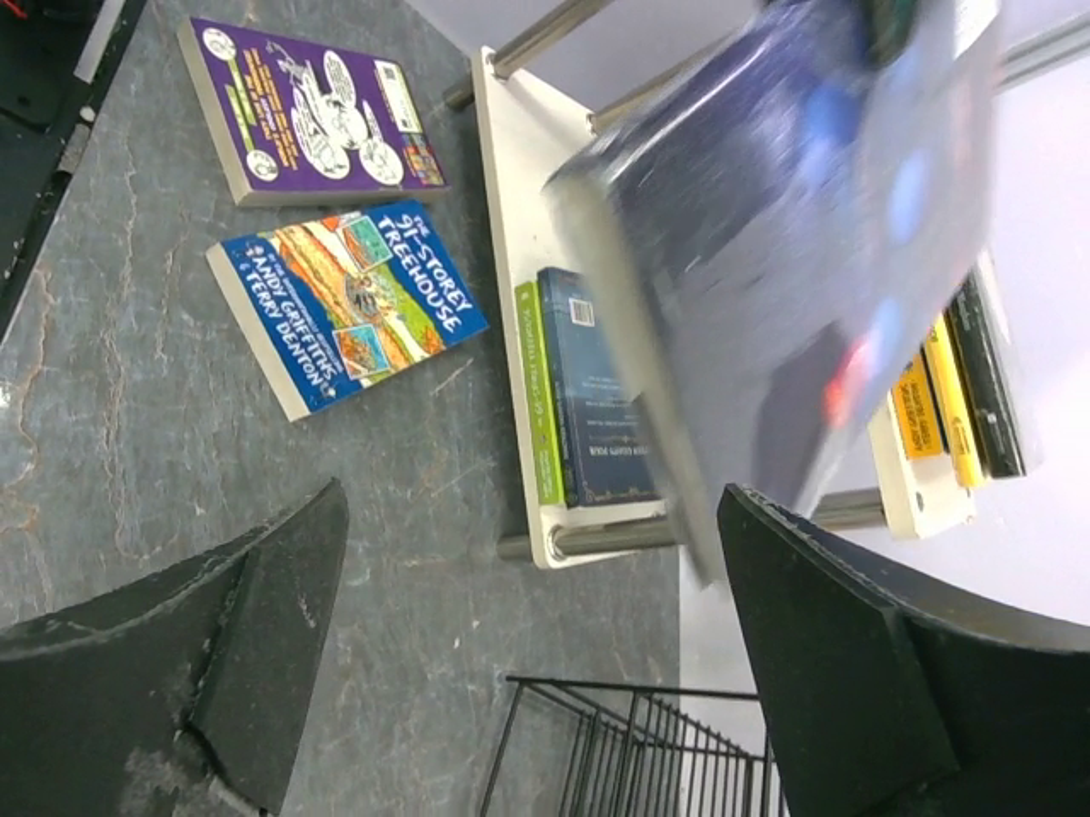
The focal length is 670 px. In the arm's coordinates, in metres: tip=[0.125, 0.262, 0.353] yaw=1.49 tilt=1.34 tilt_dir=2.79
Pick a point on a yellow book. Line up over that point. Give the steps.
Yellow book: pixel (971, 455)
Going straight down, the gripper lands at: (74, 593)
Gap right in the picture ~ 0.313 m
Gap up in the picture ~ 0.069 m
Picture right, in the arm's axes = (cos(yaw), sin(yaw)) = (cos(1.49), sin(1.49)) = (0.081, 0.997)
Picture up, in the arm's axes = (-sin(yaw), cos(yaw)) = (-0.997, 0.081)
Move = gap right * picture right + gap up * picture up = 0.313 * (0.081, 0.997) + 0.069 * (-0.997, 0.081) = (-0.043, 0.318) m
New position = tip + move = (0.125, 0.262) + (-0.043, 0.318) = (0.082, 0.580) m
Distance to move = sqrt((-0.043)**2 + 0.318**2) = 0.321 m
Lined up to begin with (within 0.02 m)? 0.321 >= 0.02, so no
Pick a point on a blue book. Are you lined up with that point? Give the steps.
Blue book: pixel (603, 463)
Going straight down, the gripper lands at: (74, 593)
Gap right in the picture ~ 0.339 m
Gap up in the picture ~ 0.122 m
Picture right, in the arm's axes = (cos(yaw), sin(yaw)) = (cos(1.49), sin(1.49)) = (0.081, 0.997)
Picture up, in the arm's axes = (-sin(yaw), cos(yaw)) = (-0.997, 0.081)
Move = gap right * picture right + gap up * picture up = 0.339 * (0.081, 0.997) + 0.122 * (-0.997, 0.081) = (-0.094, 0.348) m
New position = tip + move = (0.125, 0.262) + (-0.094, 0.348) = (0.031, 0.610) m
Distance to move = sqrt((-0.094)**2 + 0.348**2) = 0.360 m
Lined up (within 0.02 m)? 0.360 >= 0.02, so no
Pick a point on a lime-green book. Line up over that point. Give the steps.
Lime-green book: pixel (535, 366)
Going straight down, the gripper lands at: (74, 593)
Gap right in the picture ~ 0.283 m
Gap up in the picture ~ 0.201 m
Picture right, in the arm's axes = (cos(yaw), sin(yaw)) = (cos(1.49), sin(1.49)) = (0.081, 0.997)
Picture up, in the arm's axes = (-sin(yaw), cos(yaw)) = (-0.997, 0.081)
Move = gap right * picture right + gap up * picture up = 0.283 * (0.081, 0.997) + 0.201 * (-0.997, 0.081) = (-0.177, 0.298) m
New position = tip + move = (0.125, 0.262) + (-0.177, 0.298) = (-0.052, 0.560) m
Distance to move = sqrt((-0.177)**2 + 0.298**2) = 0.347 m
Lined up to begin with (within 0.02 m)? 0.347 >= 0.02, so no
